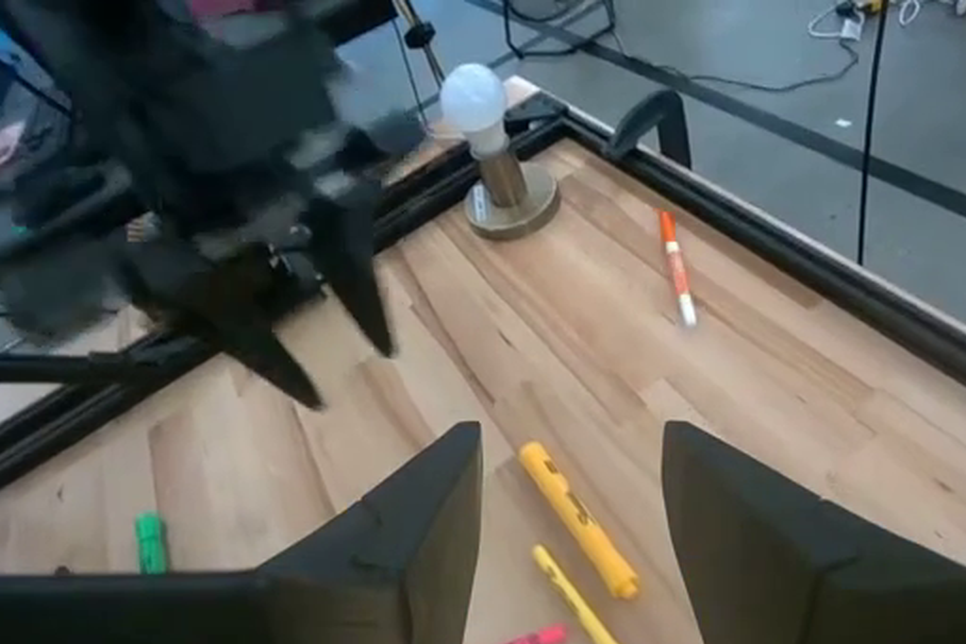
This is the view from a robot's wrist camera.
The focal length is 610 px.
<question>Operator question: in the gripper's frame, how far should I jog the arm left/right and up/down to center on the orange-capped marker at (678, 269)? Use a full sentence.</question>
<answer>To line the gripper up with the orange-capped marker at (678, 269) in its own frame, it should move 12.0 cm to the right and 6.5 cm down.</answer>
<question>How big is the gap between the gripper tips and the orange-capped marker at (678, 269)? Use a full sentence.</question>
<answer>The orange-capped marker at (678, 269) is located 42.4 cm from the end effector's fingertips.</answer>
